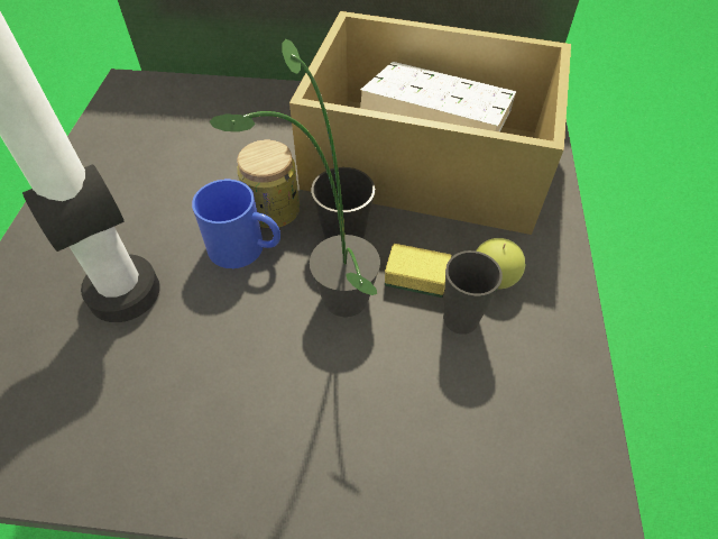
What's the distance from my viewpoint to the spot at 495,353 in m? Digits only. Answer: 0.744
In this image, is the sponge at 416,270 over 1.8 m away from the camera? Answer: No.
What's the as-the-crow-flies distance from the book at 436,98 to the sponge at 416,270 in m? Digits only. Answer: 0.272
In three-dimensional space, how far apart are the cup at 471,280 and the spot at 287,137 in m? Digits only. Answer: 0.457
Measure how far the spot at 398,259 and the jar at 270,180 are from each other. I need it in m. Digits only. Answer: 0.214
